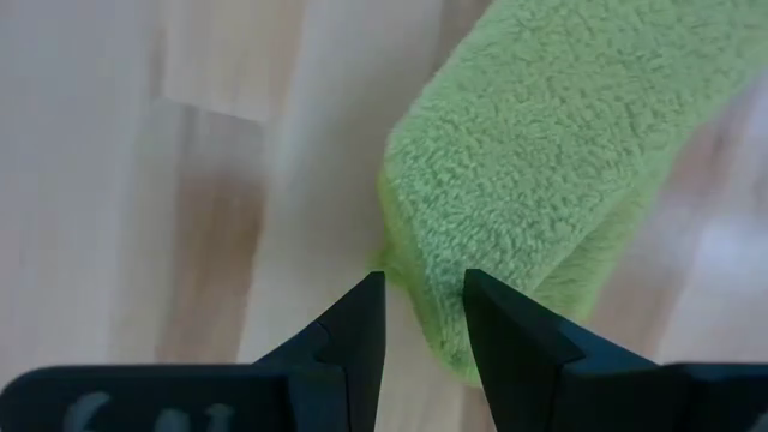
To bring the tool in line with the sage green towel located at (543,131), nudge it right.
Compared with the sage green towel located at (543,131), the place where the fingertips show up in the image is lower.
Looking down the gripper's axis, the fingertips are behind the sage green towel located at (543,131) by 0.026 meters.
